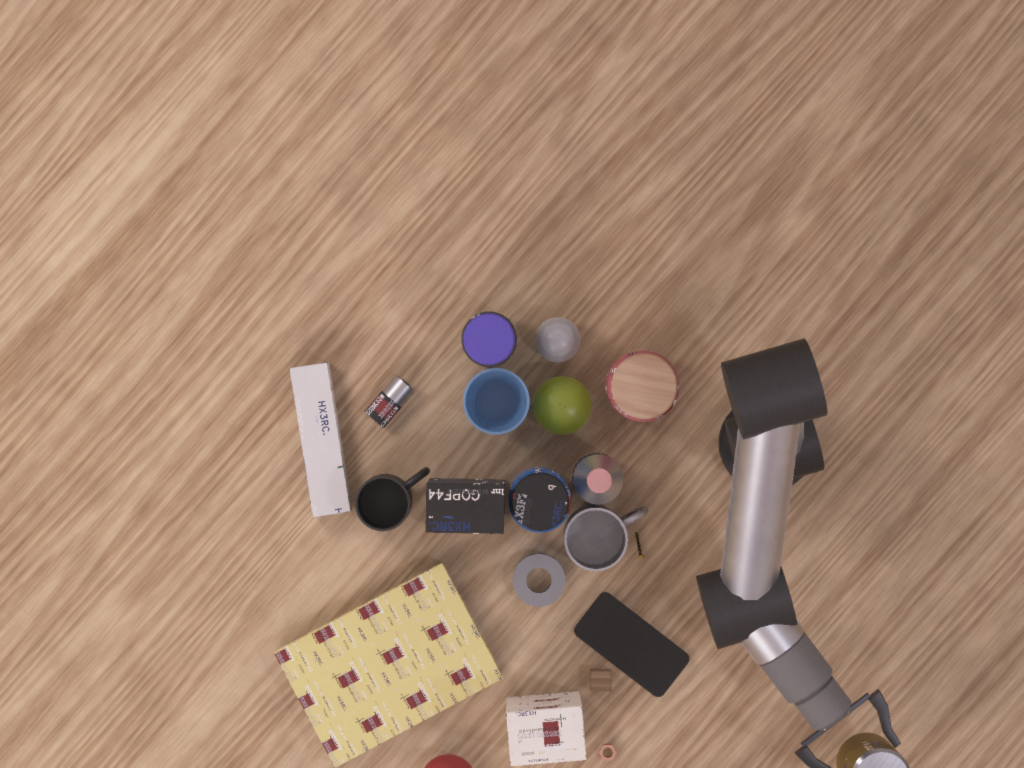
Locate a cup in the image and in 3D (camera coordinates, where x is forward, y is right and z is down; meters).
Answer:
(496, 401), at (3.743, -0.020, 0.022)

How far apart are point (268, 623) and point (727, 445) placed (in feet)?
2.042

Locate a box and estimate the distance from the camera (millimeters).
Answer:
[545,728], 3580 millimeters

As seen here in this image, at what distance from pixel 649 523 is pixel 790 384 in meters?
0.453

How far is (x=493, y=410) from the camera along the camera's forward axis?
3743mm

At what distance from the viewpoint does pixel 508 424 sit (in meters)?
3.691

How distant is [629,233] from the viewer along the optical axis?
12.293 feet

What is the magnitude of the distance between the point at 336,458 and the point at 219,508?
168mm

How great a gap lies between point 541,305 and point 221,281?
0.406 metres

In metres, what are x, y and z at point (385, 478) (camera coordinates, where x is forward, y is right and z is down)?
(3.660, -0.156, 0.117)

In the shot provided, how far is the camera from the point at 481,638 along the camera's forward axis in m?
3.714

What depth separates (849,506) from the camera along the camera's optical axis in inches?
147.55

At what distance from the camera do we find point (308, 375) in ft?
12.166

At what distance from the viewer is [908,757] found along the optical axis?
3.749 meters

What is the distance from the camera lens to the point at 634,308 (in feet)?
12.294

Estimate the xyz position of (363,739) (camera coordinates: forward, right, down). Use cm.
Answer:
(371.4, -18.6, 44.6)
